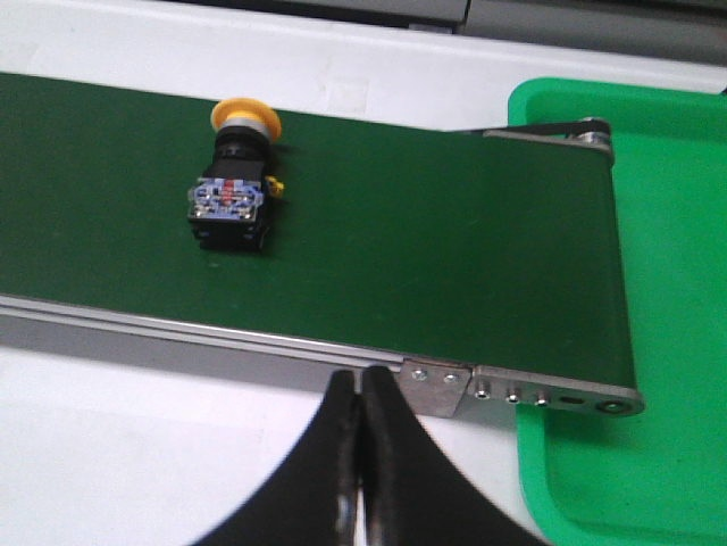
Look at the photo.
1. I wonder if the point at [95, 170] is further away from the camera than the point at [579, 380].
yes
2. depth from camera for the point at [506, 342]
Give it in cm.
around 27 centimeters
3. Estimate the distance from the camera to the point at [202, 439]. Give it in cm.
around 31 centimeters
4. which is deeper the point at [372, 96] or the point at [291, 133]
the point at [372, 96]
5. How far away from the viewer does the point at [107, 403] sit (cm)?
around 32 centimeters
